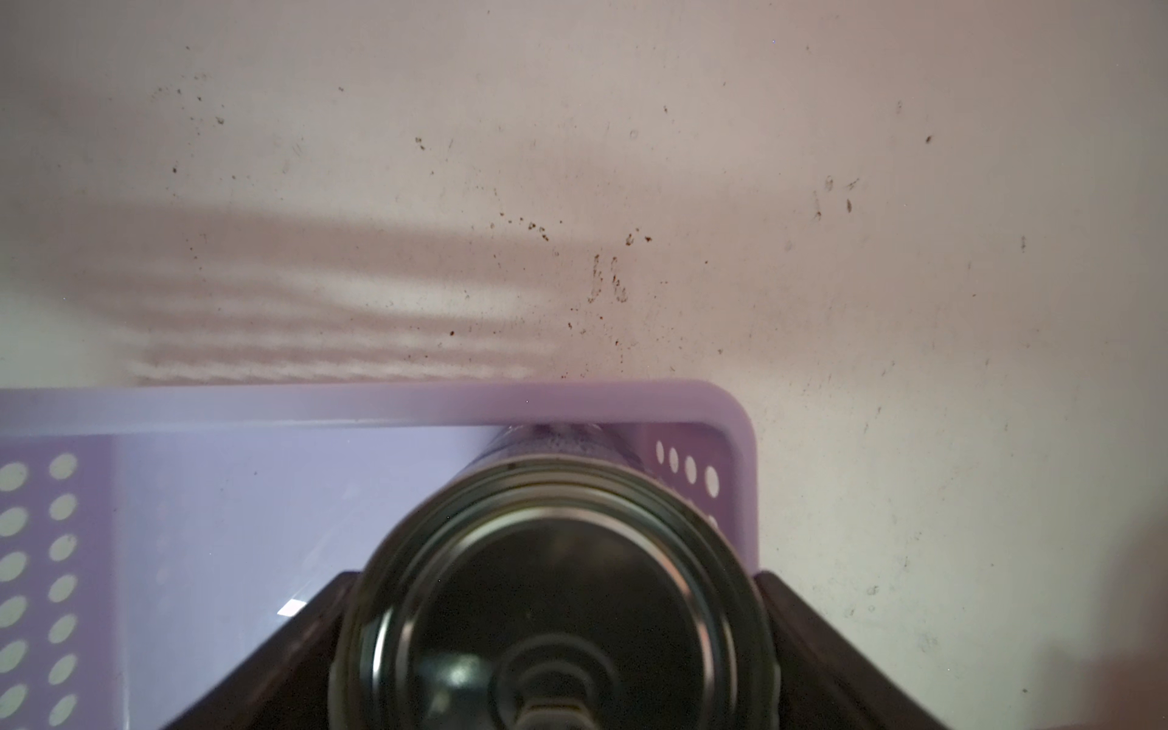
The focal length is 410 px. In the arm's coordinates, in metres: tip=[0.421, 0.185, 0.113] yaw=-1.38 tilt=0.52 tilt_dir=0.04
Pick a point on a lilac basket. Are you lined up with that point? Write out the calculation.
Lilac basket: at (188, 505)
Where the gripper would land: (548, 488)
Gap right in the image: about -0.162 m
Gap up in the image: about -0.006 m
Image right, in the arm's axes = (cos(yaw), sin(yaw)) = (cos(-1.38), sin(-1.38)) = (0.190, -0.982)
Image up, in the arm's axes = (-sin(yaw), cos(yaw)) = (0.982, 0.190)
Move = gap right * image right + gap up * image up = -0.162 * (0.190, -0.982) + (-0.006) * (0.982, 0.190) = (-0.037, 0.158) m
New position = tip + move = (0.421, 0.185) + (-0.037, 0.158) = (0.384, 0.343) m
Length of the move = sqrt((-0.037)^2 + 0.158^2) = 0.162 m
Lined up (within 0.02 m)? 0.162 >= 0.02, so no
